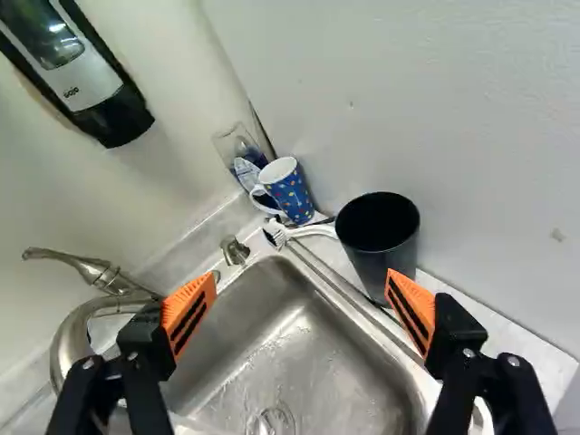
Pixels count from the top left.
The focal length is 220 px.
quick q: the surface at (91,242) under 9 inches from the cam? Return a boolean. false
Which is closest to the camera between the surface at (458,406) and the surface at (178,72)? the surface at (458,406)
Looking at this photo, what's the depth of the surface at (121,29), in inches? 13.4 inches
Work out how far the surface at (284,60) is from the camera's viewpoint. Measure in inches. 11.5 inches
How far does the camera sit from the surface at (207,228), in inches? 21.7 inches
